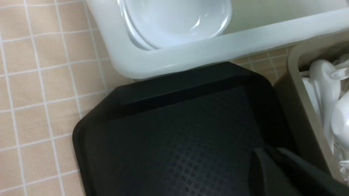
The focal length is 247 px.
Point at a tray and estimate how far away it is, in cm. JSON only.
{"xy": [177, 136], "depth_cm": 35.0}
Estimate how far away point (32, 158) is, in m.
0.308
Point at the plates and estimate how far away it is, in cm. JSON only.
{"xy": [177, 18], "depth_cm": 33.6}
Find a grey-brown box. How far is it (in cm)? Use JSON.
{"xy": [297, 89], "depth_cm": 30.9}
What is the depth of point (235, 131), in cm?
37.2
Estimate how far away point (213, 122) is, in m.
0.368
